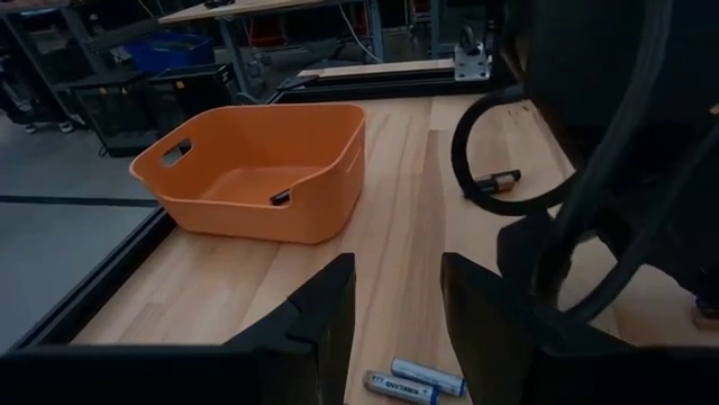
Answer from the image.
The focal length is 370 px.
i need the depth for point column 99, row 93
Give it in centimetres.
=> 240 centimetres.
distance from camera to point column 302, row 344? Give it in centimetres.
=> 6 centimetres.
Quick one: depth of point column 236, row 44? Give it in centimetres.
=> 305 centimetres.
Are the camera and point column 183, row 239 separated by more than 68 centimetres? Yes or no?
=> No.
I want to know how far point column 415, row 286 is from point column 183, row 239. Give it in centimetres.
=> 23 centimetres.
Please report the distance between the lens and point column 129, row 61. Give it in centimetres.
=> 310 centimetres.
